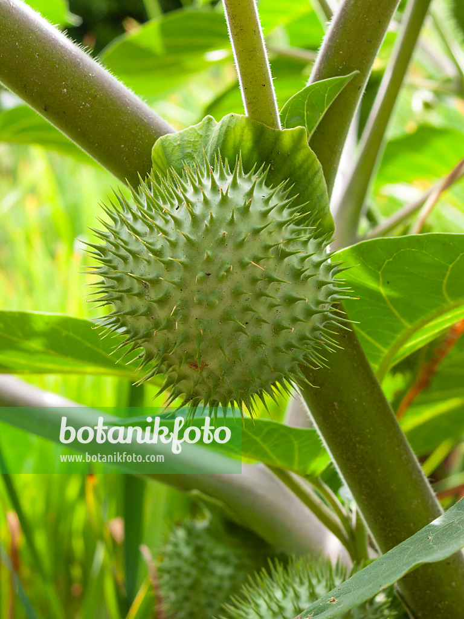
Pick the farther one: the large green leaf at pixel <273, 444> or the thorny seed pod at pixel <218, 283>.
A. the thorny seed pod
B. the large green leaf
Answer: B
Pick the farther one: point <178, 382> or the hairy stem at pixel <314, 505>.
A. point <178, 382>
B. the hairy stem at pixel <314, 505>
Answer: B
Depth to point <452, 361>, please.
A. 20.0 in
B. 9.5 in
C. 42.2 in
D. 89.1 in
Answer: B
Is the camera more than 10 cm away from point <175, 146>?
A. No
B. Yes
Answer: B
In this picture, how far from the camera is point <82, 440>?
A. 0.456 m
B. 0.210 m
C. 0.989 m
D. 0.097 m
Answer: B
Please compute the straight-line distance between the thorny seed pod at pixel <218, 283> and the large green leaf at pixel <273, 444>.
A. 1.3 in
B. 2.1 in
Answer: B
